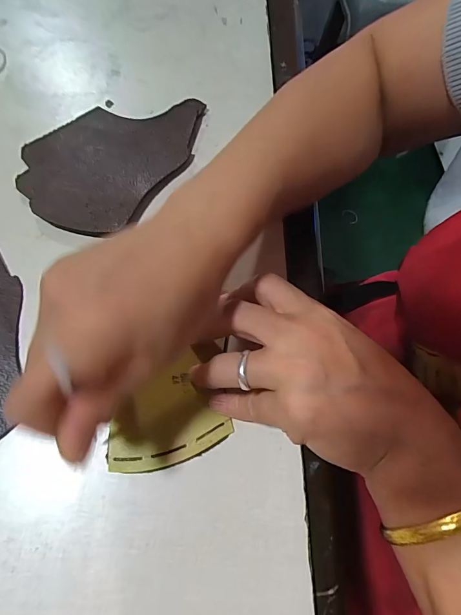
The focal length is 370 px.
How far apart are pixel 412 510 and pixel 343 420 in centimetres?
5.2

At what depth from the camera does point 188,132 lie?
321mm

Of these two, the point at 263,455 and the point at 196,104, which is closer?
the point at 263,455

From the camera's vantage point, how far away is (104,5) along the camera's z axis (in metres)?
0.382

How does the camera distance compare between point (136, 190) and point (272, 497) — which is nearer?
point (272, 497)

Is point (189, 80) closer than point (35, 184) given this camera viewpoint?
No

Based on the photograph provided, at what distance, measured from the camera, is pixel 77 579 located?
0.651ft

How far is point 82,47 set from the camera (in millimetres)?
362

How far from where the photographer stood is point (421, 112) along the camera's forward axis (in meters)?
0.248

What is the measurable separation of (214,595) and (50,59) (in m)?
0.453

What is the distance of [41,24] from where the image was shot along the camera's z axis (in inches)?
14.58

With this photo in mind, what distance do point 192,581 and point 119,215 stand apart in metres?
0.242

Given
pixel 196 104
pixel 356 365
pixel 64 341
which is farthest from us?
pixel 196 104

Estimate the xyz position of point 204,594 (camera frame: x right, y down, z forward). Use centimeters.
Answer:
(-1.4, 15.6, 20.0)

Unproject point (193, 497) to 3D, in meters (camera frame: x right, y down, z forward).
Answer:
(-0.022, 0.112, 0.217)

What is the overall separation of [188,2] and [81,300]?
1.385 feet

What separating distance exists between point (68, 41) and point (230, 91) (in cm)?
17.1

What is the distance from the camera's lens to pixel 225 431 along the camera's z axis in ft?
0.758

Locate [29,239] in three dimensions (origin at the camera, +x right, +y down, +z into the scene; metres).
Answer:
(-0.151, -0.051, 0.276)

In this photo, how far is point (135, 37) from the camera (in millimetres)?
368

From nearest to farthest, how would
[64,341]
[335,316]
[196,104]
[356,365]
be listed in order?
[64,341] → [356,365] → [335,316] → [196,104]

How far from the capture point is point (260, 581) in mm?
202

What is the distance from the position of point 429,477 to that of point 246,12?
459 millimetres
